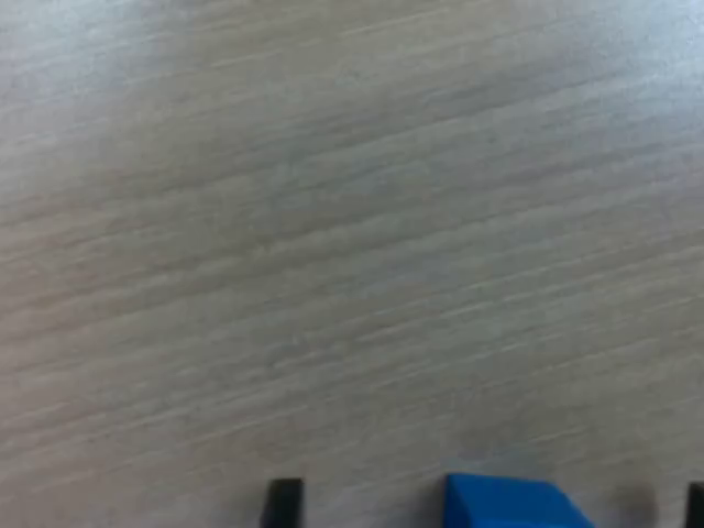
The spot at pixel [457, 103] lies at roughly fifteen centimetres from the camera.
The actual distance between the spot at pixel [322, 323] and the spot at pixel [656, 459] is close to eight centimetres.
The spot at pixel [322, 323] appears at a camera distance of fifteen centimetres.
